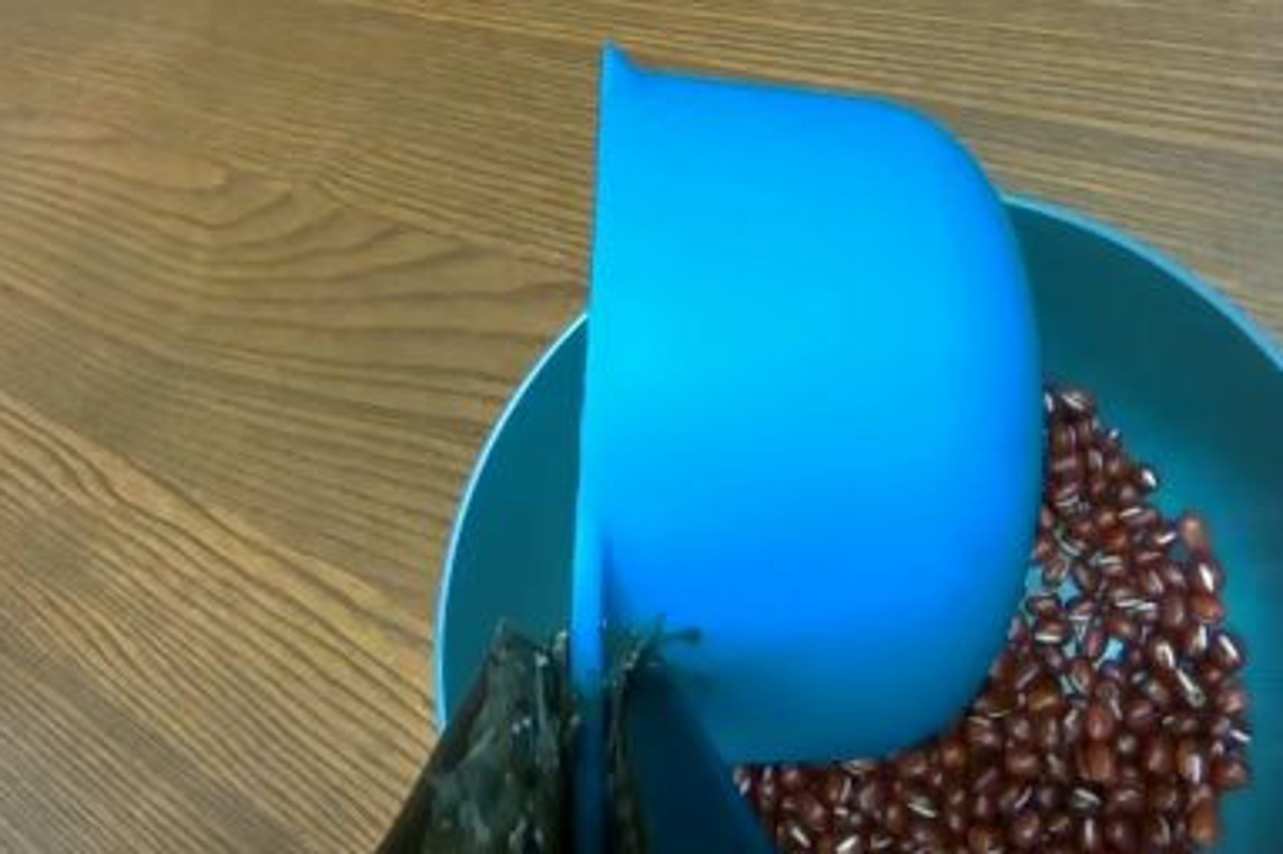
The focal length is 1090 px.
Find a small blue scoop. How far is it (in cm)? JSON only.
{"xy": [808, 360], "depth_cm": 9.7}
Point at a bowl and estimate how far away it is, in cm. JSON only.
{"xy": [1210, 403], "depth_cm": 20.0}
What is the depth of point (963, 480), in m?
0.098
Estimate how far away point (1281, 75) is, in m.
0.306
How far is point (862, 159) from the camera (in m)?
0.109
